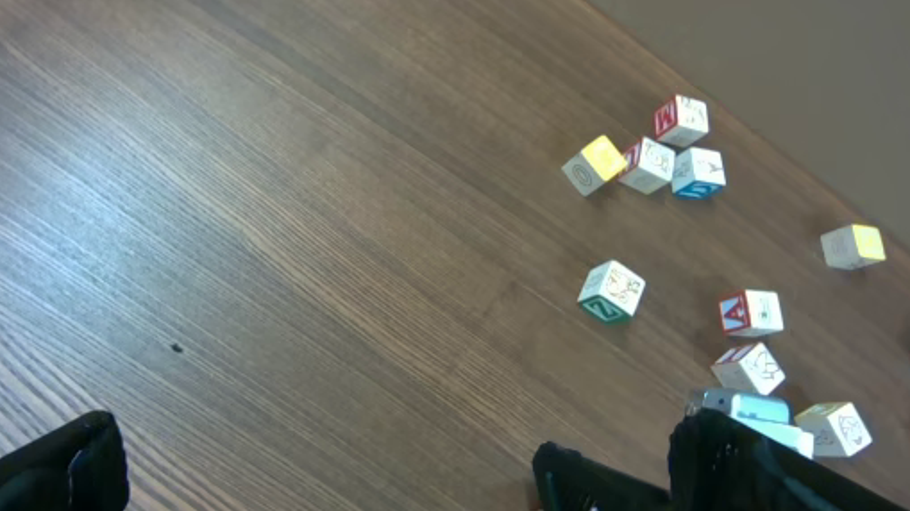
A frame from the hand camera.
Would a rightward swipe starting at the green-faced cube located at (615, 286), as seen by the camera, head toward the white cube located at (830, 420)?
Yes
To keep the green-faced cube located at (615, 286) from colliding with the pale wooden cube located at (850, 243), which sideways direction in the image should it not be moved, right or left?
Right
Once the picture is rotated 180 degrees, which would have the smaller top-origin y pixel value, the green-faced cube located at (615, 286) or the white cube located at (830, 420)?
The white cube
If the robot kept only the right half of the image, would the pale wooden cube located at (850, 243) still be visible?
Yes
